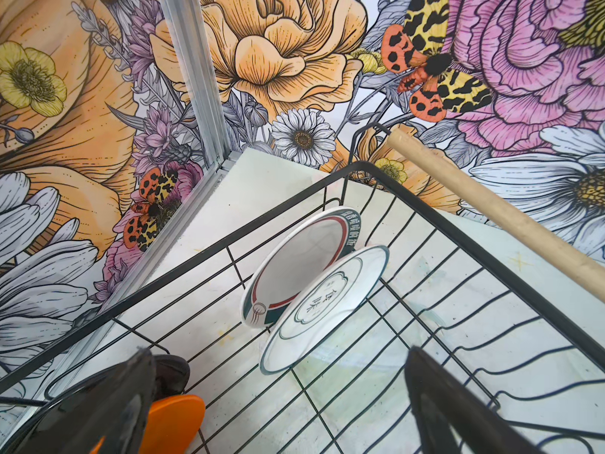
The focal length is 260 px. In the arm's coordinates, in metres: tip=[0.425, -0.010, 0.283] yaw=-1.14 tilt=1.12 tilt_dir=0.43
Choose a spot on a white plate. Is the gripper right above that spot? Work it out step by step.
White plate: pixel (323, 310)
Going straight down, the gripper lands at: (281, 407)
Error right in the image ≈ 0.052 m
Error up in the image ≈ 0.086 m
Image right, in the arm's axes = (cos(yaw), sin(yaw)) = (cos(-1.14), sin(-1.14)) = (0.418, -0.909)
Image up, in the arm's axes = (-sin(yaw), cos(yaw)) = (0.909, 0.418)
Move = error right × image right + error up × image up = 0.052 × (0.418, -0.909) + 0.086 × (0.909, 0.418) = (0.100, -0.011) m
Goal = tip + move = (0.425, -0.010) + (0.100, -0.011) = (0.525, -0.021) m
Length of the move = √(0.100² + (-0.011)²) = 0.101 m
Lined up (within 0.02 m)? 0.101 ≥ 0.02, so no
